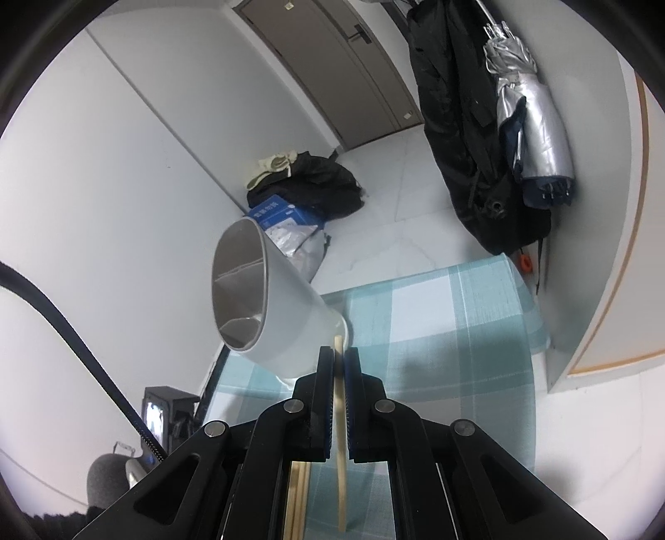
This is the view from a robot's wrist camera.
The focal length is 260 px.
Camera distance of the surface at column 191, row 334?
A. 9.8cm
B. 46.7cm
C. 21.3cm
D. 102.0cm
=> D
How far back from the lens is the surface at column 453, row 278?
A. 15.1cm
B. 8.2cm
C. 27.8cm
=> C
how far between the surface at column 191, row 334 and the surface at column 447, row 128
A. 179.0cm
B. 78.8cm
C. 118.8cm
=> C
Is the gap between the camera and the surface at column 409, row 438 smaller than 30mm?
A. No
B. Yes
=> A
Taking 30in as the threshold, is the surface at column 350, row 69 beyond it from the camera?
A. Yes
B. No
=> A
